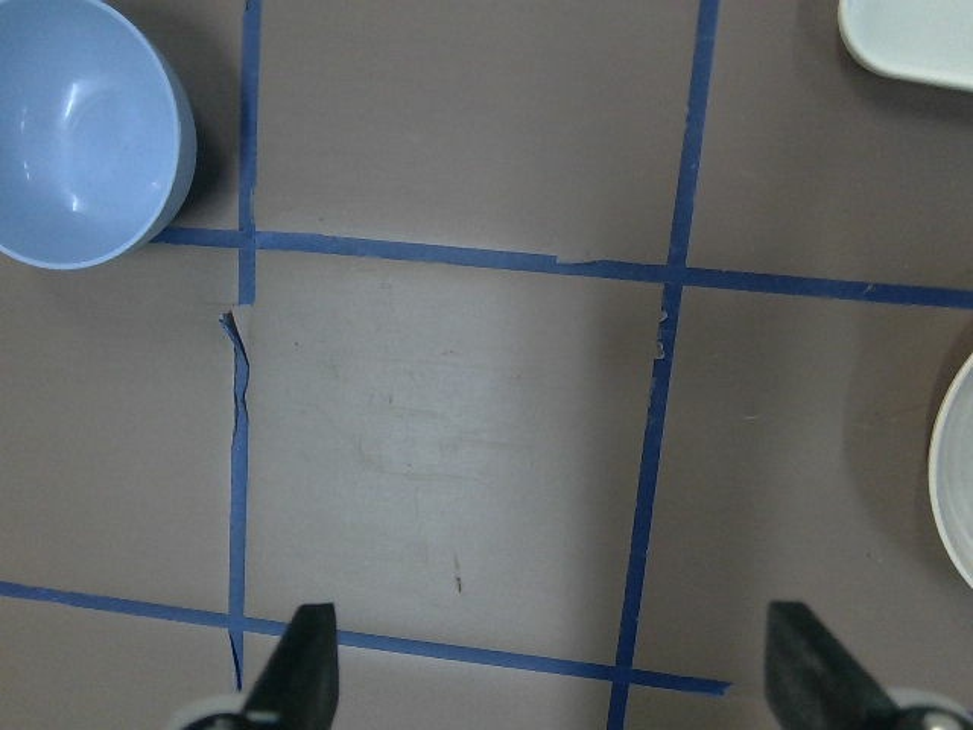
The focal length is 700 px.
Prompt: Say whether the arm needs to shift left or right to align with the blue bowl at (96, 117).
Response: Left

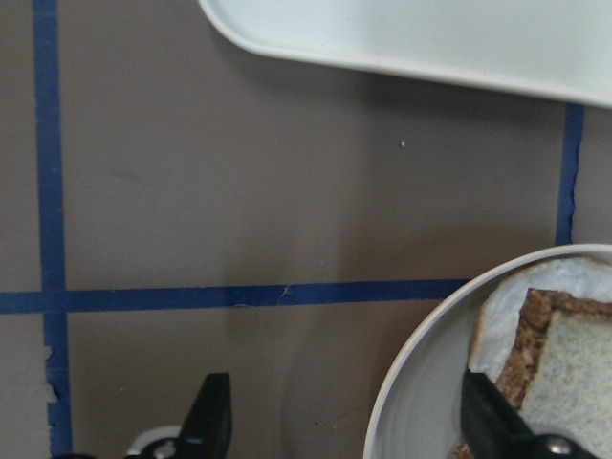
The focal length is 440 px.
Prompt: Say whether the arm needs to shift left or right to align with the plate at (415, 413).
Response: Right

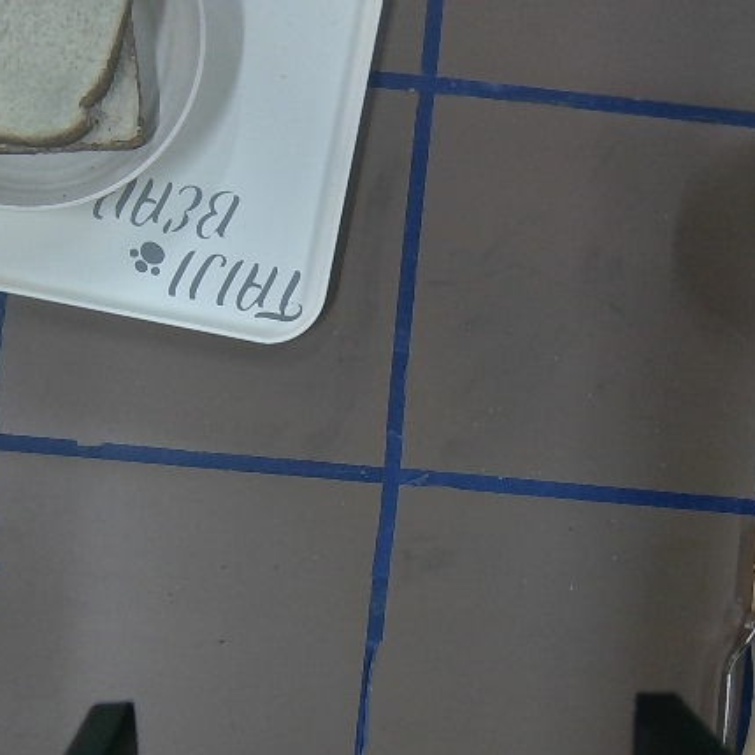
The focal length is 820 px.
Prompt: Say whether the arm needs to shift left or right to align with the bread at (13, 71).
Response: Left

